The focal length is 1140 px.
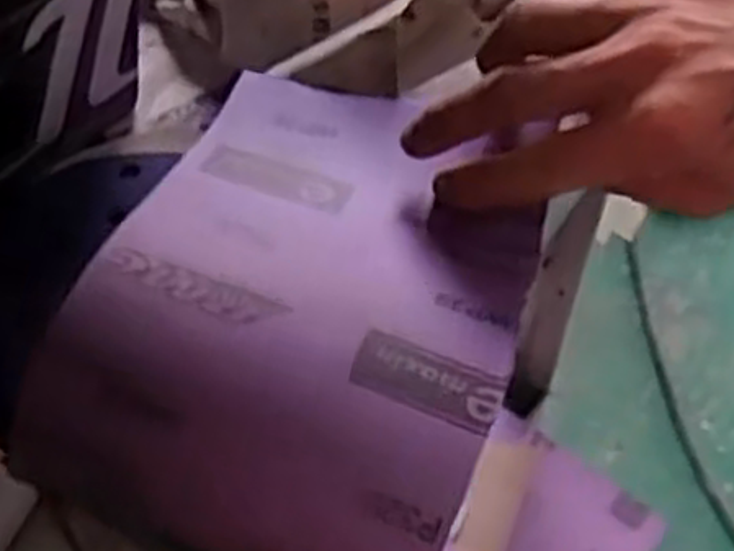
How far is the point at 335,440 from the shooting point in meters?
0.358

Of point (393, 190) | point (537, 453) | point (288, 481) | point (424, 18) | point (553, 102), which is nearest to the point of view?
point (288, 481)

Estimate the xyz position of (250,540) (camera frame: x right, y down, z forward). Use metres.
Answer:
(-0.037, 0.085, 0.363)

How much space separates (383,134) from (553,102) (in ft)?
0.280

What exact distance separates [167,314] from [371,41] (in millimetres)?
159

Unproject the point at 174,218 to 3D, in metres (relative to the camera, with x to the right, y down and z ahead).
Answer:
(-0.068, -0.020, 0.403)

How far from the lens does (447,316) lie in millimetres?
391

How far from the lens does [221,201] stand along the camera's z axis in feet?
1.366

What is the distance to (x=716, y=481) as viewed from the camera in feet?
3.092

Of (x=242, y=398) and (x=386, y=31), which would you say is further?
(x=386, y=31)

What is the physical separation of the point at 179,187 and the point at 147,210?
2.1 cm

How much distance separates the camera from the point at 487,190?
415 mm

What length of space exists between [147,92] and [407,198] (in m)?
0.175

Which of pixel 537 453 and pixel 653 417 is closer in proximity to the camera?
pixel 537 453

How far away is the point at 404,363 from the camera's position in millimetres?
372

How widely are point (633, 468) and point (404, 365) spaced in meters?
0.635

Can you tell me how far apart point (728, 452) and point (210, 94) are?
601 mm

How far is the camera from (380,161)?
0.449m

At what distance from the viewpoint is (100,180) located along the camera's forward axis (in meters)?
0.480

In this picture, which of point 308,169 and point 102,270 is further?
point 308,169

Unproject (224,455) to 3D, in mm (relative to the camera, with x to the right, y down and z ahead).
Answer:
(-45, 56, 357)

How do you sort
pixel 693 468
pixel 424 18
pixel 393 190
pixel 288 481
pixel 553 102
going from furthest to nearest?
pixel 693 468
pixel 424 18
pixel 393 190
pixel 553 102
pixel 288 481

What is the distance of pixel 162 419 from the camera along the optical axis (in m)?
0.356
